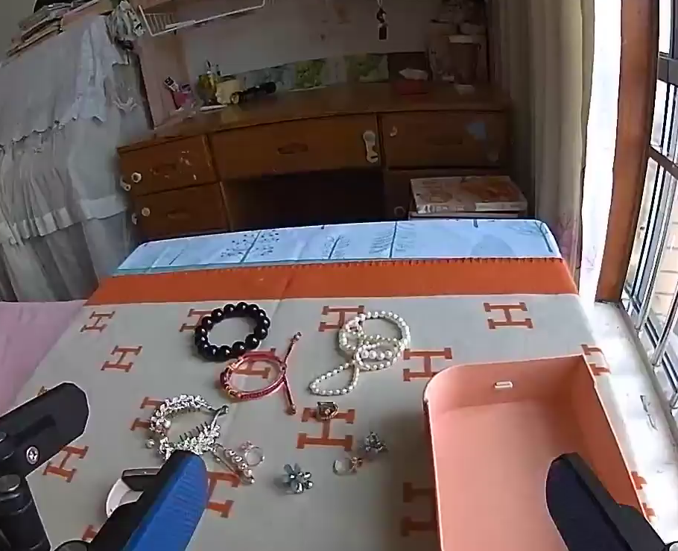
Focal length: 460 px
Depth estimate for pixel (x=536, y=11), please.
69.4 centimeters
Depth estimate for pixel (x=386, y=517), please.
28.9 centimeters
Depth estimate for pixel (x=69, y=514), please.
31.6 centimeters
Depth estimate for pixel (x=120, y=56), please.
140.0 centimeters
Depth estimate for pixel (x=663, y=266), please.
81.0 centimeters
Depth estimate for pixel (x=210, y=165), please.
135.4 centimeters
